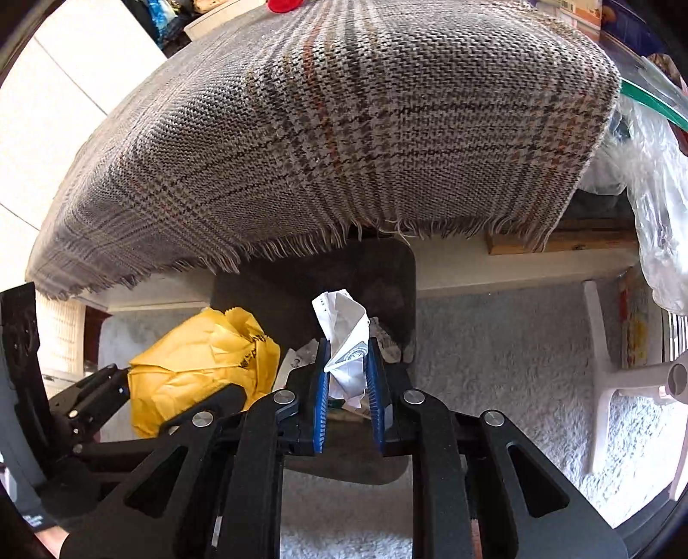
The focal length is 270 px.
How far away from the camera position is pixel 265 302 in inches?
8.67

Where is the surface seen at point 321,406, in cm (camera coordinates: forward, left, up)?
(7.9, 0.7, -4.0)

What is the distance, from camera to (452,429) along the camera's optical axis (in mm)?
62

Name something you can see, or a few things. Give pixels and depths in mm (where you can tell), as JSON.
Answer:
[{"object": "clear plastic bag", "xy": [658, 194]}, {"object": "white plastic stool", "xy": [611, 379]}, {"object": "crumpled white paper", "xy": [346, 344], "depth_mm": 109}, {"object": "yellow wrapper", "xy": [202, 366], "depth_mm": 129}, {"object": "pale shaggy rug", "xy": [495, 366], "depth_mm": 348}]

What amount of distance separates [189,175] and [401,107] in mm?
114

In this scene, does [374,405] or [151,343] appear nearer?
[374,405]

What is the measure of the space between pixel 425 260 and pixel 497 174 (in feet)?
0.883

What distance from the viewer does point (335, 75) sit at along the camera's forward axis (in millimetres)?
76

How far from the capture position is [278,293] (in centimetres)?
21.9

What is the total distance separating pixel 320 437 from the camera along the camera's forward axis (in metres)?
0.070

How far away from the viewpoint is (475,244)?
369 millimetres

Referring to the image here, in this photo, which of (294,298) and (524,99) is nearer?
(524,99)

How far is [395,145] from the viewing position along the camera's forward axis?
0.110m

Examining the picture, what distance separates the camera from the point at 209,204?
150 millimetres

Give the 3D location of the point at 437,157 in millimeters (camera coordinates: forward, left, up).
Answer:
(115, -46, 62)

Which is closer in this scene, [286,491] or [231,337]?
[231,337]

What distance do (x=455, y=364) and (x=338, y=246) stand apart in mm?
280

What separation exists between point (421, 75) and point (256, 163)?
0.088 metres
